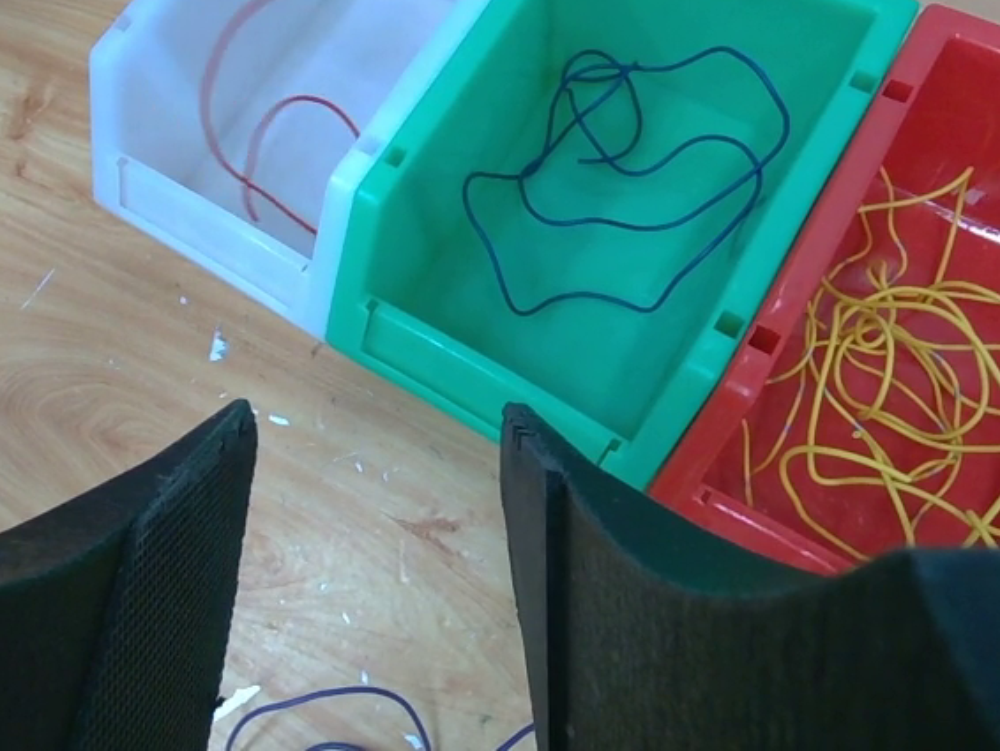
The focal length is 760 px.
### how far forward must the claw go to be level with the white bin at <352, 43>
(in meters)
About 0.246 meters.

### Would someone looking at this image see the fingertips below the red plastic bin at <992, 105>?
Yes.

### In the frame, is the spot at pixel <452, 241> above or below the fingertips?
Above.

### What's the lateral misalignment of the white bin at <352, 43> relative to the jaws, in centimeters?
Left by 2.2 centimeters.

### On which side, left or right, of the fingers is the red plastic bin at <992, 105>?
Right.

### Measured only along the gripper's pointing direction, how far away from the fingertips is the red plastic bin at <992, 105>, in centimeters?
About 12.3 centimeters.

